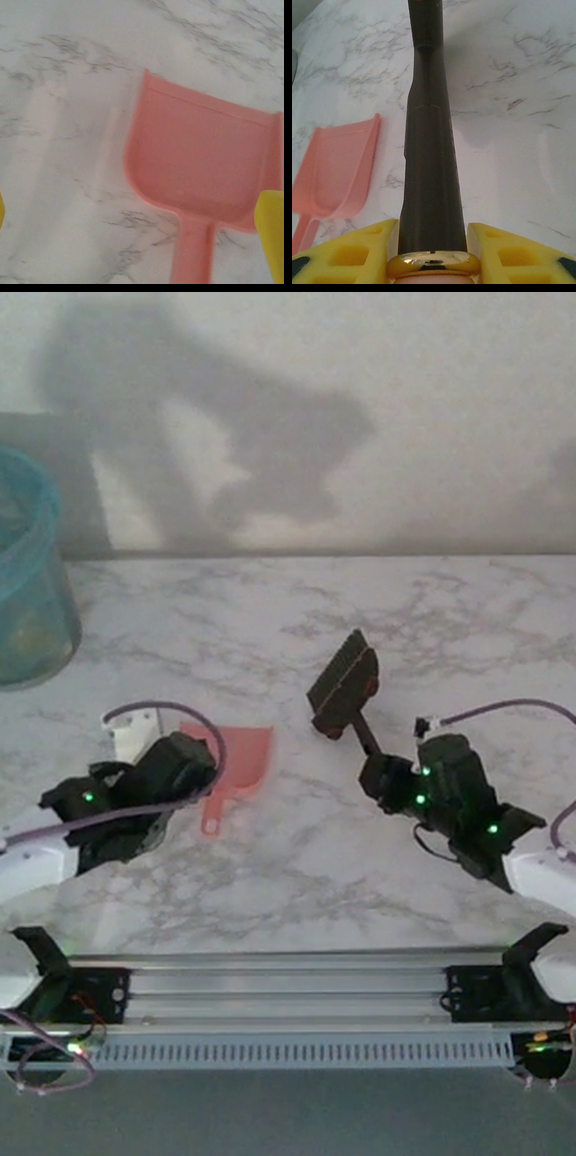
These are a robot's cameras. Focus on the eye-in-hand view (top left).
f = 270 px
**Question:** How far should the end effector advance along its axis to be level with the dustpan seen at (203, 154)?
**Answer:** Approximately 13.4 cm.

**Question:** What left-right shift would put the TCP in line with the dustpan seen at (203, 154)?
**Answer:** It's 6.8 cm right.

